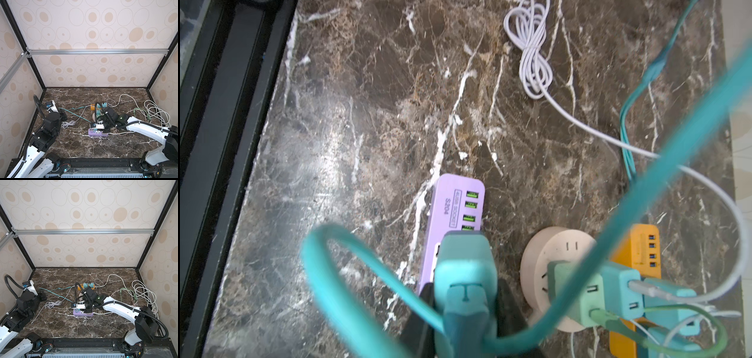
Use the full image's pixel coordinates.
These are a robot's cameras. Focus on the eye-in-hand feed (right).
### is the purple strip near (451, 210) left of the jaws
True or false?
True

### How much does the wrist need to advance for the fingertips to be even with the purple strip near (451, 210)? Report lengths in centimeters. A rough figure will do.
9 centimeters

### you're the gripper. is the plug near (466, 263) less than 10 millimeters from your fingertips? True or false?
False

